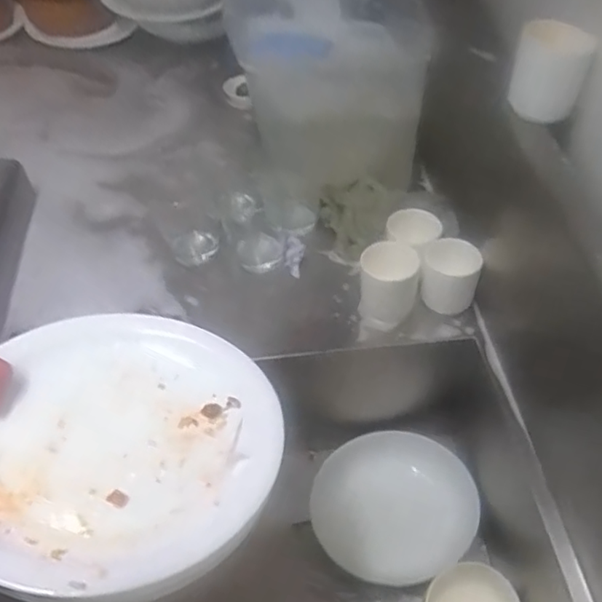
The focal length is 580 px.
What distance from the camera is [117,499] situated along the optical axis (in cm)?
41.2

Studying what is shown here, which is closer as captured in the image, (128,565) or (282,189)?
(128,565)

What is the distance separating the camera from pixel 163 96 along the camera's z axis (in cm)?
114.0

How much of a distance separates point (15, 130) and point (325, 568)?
842 mm

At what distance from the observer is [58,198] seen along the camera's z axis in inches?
36.13

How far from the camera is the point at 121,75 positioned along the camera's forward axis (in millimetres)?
1174

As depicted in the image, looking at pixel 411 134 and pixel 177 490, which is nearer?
pixel 177 490

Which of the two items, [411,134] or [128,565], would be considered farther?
[411,134]

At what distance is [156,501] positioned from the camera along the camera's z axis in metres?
0.41

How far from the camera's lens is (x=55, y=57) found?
1.24 metres

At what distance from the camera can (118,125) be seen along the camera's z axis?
1.08 m

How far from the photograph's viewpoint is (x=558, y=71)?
0.62 m

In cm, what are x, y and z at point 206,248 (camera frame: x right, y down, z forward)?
(-11.4, -6.0, 80.1)

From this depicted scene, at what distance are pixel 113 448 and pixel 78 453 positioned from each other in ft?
0.08

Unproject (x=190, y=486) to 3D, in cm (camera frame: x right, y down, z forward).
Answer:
(-7.8, 13.5, 42.4)

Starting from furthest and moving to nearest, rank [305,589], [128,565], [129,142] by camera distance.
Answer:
[129,142]
[305,589]
[128,565]

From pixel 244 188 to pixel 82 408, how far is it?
47.1 centimetres

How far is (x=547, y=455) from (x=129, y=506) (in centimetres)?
43.7

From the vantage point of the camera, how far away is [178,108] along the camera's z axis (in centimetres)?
110.9

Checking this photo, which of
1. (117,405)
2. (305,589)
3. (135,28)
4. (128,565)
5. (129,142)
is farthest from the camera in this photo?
(135,28)

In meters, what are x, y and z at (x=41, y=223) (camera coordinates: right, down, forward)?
(-0.332, -0.091, 0.878)

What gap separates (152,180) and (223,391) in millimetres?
539

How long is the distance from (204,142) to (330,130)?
0.22 meters
